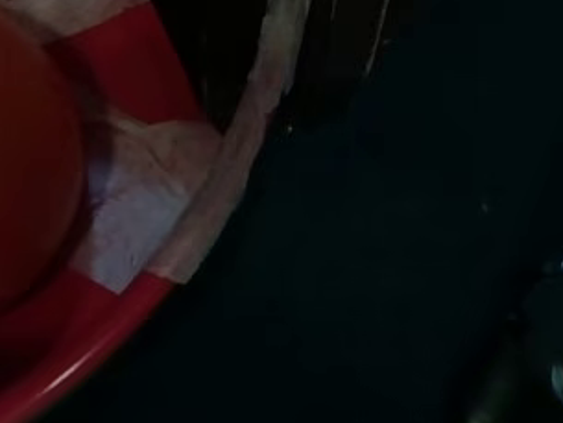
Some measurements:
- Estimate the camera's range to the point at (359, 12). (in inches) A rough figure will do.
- 3 in
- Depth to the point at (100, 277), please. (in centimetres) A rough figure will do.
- 11 cm
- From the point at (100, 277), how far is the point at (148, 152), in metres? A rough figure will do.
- 0.02 m
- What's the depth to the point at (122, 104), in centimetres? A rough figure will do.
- 11 cm
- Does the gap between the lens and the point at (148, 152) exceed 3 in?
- Yes
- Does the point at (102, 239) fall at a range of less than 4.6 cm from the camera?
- No
